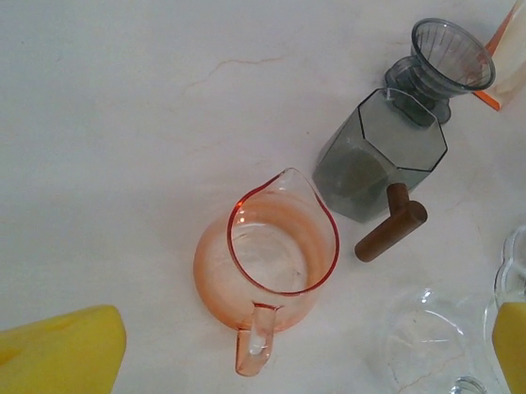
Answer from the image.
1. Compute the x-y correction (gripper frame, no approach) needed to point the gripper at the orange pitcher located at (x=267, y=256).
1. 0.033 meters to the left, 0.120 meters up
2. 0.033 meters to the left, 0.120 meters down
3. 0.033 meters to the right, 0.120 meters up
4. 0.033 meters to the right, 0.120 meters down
2.
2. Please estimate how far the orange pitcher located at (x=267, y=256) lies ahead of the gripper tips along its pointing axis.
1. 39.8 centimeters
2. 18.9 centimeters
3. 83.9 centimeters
2.
